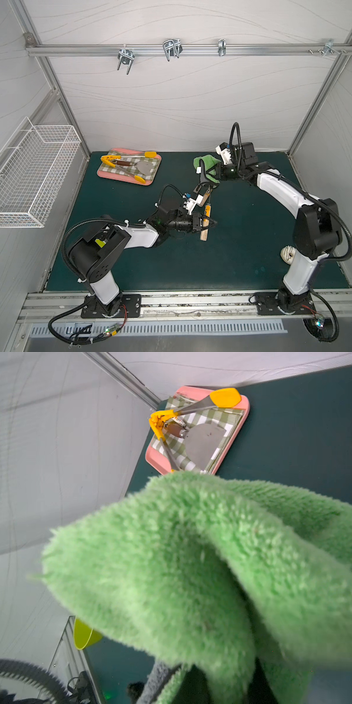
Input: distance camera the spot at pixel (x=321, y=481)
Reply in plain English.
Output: Its depth is about 24.0 centimeters.
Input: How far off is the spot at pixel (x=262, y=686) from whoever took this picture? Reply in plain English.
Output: About 5.7 centimeters.
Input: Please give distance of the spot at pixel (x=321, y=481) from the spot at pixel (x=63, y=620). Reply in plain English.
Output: Roughly 83.4 centimeters.
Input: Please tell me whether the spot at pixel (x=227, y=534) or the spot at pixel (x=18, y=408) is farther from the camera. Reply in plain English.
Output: The spot at pixel (x=18, y=408) is the farther one.
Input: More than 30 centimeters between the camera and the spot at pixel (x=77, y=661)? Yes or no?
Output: yes
